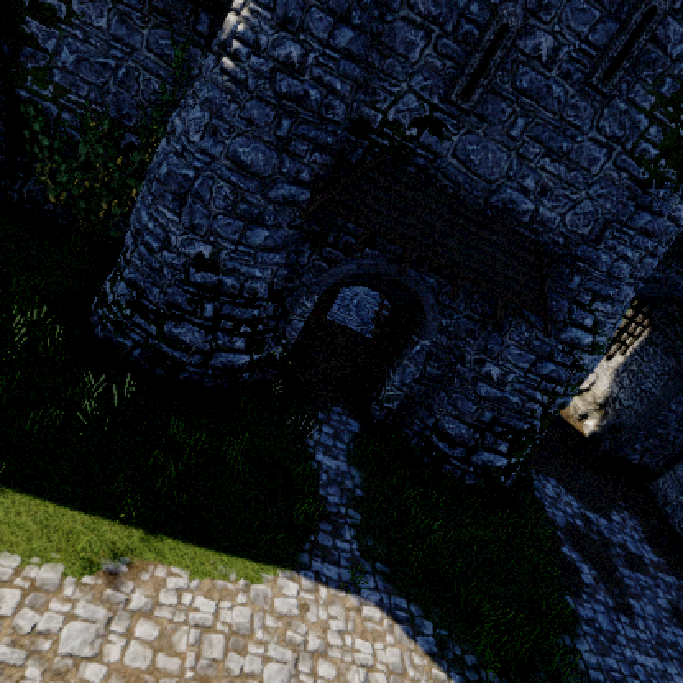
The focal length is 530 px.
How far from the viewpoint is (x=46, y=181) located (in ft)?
46.3

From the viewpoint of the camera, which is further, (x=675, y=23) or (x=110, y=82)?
(x=110, y=82)

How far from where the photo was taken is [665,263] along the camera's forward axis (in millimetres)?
15397

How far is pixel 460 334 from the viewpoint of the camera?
13182 millimetres

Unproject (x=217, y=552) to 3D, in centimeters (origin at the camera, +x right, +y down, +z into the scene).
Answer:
(-202, 347, 948)

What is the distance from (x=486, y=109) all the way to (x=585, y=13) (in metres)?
2.48

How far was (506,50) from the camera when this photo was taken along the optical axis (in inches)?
370

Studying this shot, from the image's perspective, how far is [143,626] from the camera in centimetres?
803

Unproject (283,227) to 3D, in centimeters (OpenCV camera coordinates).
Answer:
(-119, -246, 1107)

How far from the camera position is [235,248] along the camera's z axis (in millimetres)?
10905

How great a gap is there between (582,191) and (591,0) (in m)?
3.78

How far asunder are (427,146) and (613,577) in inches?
490

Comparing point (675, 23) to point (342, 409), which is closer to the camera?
point (675, 23)

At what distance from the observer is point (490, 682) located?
9973mm

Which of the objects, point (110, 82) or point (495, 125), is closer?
point (495, 125)

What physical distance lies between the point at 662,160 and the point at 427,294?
6015 millimetres

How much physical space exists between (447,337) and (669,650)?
9457 mm

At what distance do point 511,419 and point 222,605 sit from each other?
8.22 m

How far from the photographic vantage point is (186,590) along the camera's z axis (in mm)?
8664

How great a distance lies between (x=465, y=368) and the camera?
13.4 metres

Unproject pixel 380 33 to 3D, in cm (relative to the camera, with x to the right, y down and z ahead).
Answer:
(74, -586, 940)
